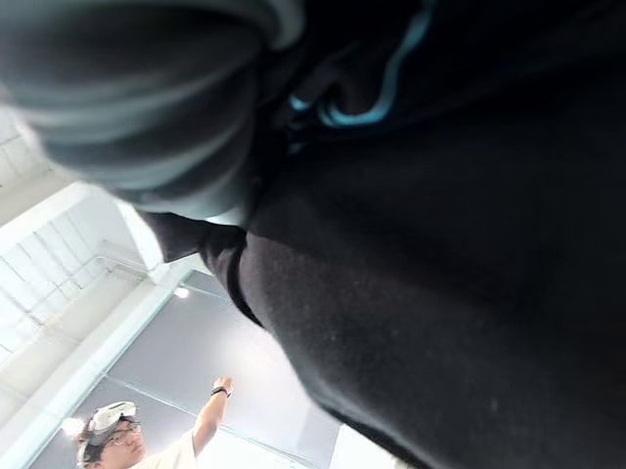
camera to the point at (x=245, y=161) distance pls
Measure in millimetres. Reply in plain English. The camera sees the point at (x=245, y=161) at a depth of 76 millimetres.
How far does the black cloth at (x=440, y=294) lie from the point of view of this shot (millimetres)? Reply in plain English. The distance from the camera to the black cloth at (x=440, y=294) is 72 millimetres.
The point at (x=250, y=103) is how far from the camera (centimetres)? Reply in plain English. In this image, the depth of the point at (x=250, y=103) is roughly 7.4 centimetres.
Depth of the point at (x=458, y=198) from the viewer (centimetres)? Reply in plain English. In camera coordinates, the point at (x=458, y=198) has a depth of 7.4 centimetres.
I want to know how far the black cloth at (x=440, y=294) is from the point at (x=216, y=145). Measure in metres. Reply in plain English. The straight-line distance between the black cloth at (x=440, y=294) and the point at (x=216, y=145) is 0.063 metres.
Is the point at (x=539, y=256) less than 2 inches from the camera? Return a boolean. false
